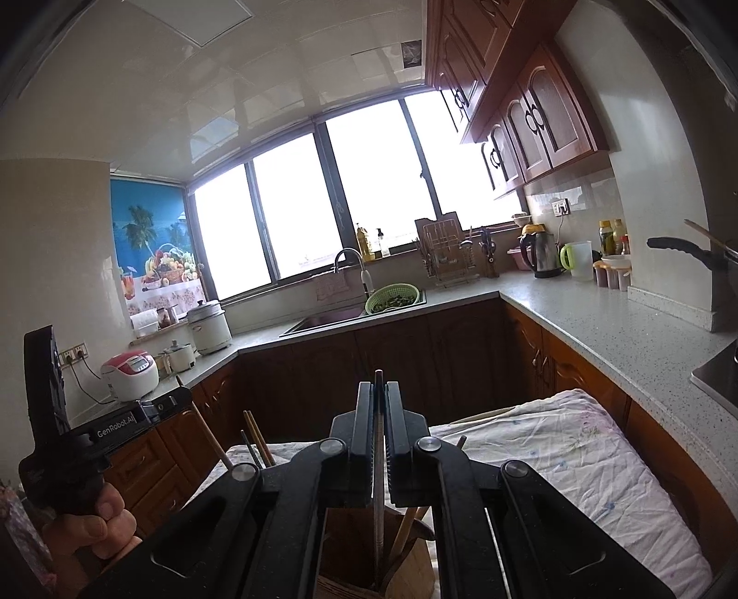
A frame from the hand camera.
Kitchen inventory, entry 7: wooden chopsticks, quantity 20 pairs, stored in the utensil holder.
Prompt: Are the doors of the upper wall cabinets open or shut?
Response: The upper cabinet doors are shut.

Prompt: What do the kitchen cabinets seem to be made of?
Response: Reddish-brown wood

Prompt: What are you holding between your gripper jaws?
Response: A thin, upright stick

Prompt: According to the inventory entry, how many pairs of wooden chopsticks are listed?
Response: The entry lists 20 pairs of wooden chopsticks.

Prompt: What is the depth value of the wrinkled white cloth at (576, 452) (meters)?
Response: Approximately 0.31 m.

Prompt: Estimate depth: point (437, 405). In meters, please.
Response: Approximately 1.39 m.

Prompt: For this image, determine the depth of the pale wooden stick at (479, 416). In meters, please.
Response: Approximately 0.48 m.

